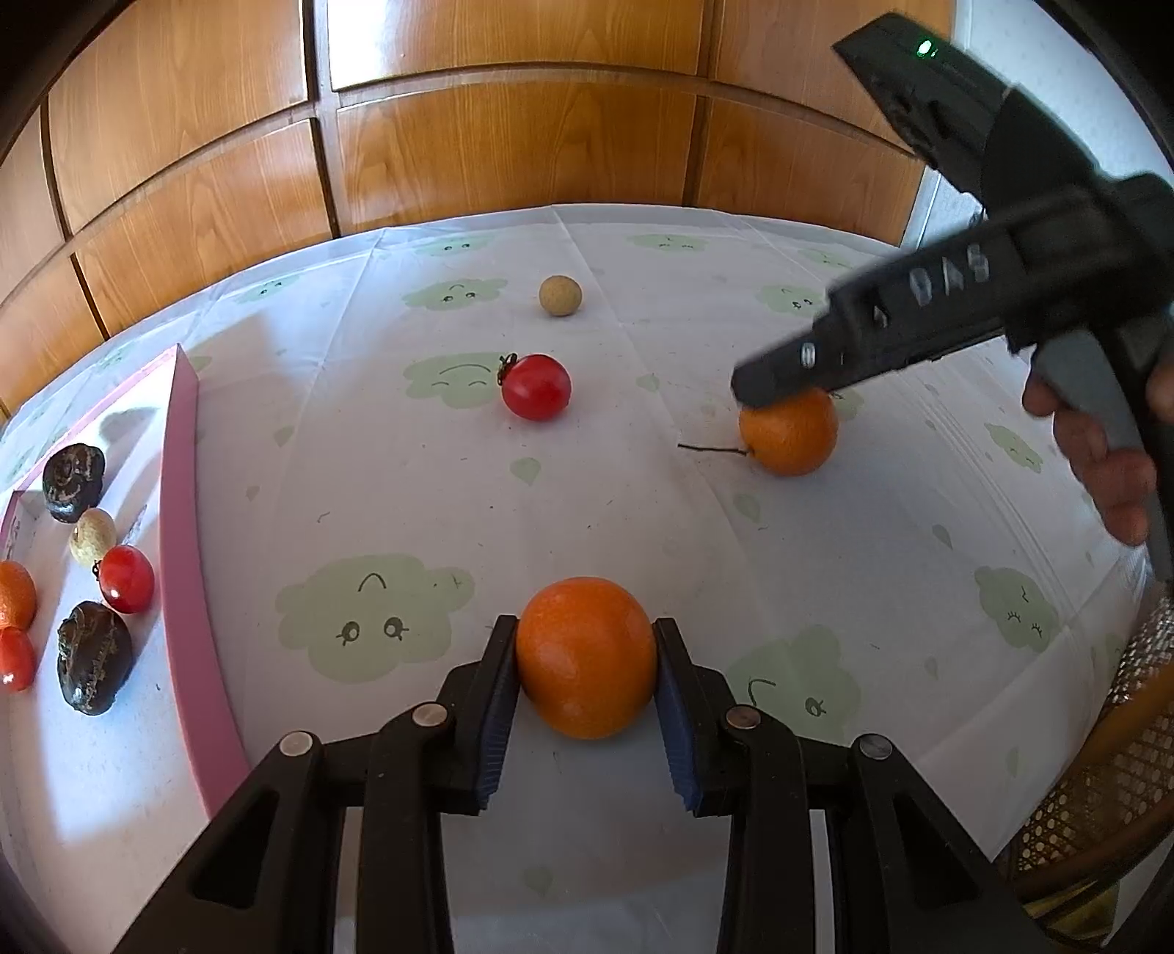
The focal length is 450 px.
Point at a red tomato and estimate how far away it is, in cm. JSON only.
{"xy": [536, 385], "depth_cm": 17.4}
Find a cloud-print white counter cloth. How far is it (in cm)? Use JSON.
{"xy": [935, 591], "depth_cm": 14.1}
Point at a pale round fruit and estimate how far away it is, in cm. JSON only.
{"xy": [560, 293], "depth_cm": 23.3}
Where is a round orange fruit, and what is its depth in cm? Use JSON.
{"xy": [585, 643], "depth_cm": 9.5}
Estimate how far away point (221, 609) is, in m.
0.12
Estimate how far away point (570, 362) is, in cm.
21.5
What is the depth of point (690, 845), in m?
0.09
